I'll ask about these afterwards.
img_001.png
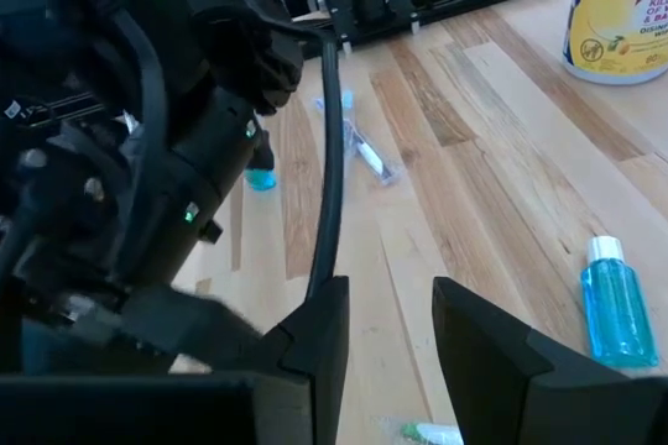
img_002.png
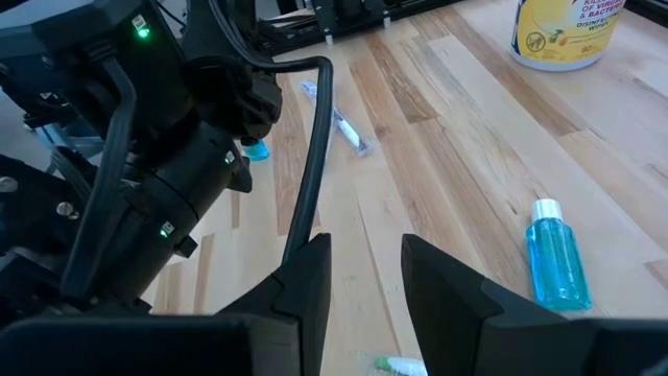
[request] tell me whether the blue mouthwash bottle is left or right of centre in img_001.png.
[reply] Right.
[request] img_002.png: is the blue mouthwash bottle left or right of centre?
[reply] Right.
